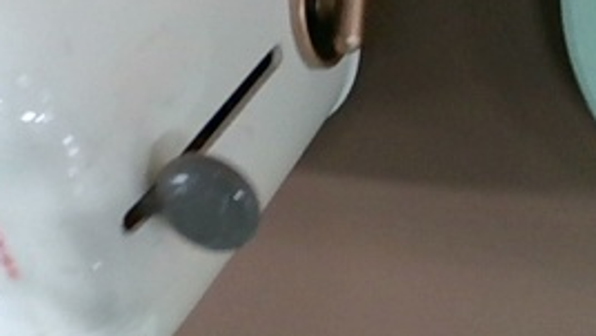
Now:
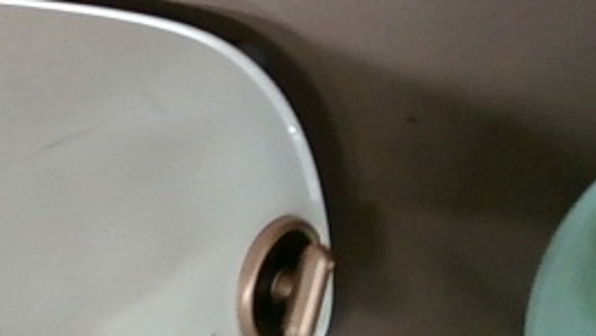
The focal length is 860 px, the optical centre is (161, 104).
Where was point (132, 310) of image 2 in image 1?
[210, 8]
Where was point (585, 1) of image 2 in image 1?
out of view
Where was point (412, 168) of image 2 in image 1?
out of view
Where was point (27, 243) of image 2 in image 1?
out of view
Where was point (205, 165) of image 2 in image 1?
out of view
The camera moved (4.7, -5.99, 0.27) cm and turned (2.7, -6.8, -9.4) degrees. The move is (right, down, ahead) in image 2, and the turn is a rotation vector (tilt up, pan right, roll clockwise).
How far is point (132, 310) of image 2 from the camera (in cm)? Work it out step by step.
In image 1: (210, 8)
Lens distortion: small
Without the rotation = (210, 8) rotated by (-2.7, 6.8, 9.4) degrees = (325, 65)
Parallax in y = 65 − 310 = -245 px
Pixels from centre = 65 − 104 = -39 px
Depth = (focal length × move down − pixels from centre × move ahead) ÷ parallax = (860 × (-5.99) − (-39) × 0.27) ÷ (-245) = (-5151.4 − (-10.53)) ÷ (-245) = -5140.87 ÷ (-245) = 21.0 cm
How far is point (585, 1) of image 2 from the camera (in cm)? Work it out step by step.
In image 1: out of view, so can't triangulate
Depth ≈ 20.1 cm
